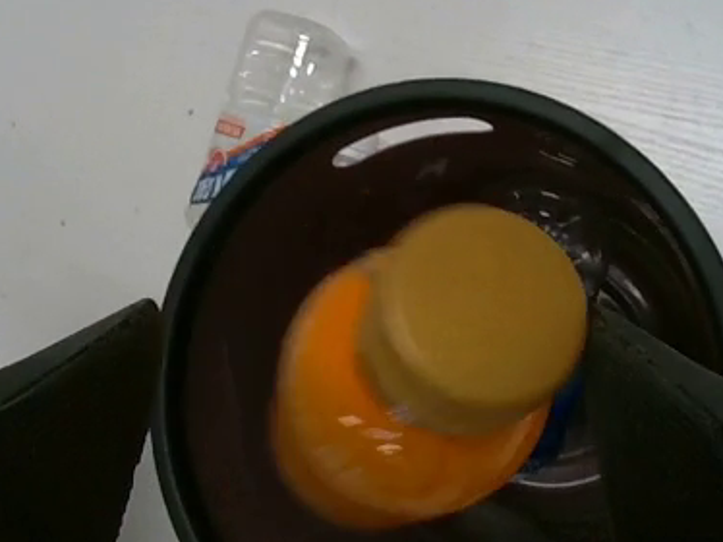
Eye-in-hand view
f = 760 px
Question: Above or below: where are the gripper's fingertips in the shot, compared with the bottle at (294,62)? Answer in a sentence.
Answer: In the shot, the gripper's fingertips are below the bottle at (294,62).

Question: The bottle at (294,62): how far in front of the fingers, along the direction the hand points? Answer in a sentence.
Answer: It's 31.9 cm.

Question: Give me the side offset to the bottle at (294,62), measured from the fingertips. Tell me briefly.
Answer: From here, 6.5 cm to the left.

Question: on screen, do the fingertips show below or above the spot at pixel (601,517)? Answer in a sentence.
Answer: The fingertips appear above the spot at pixel (601,517) in the photo.

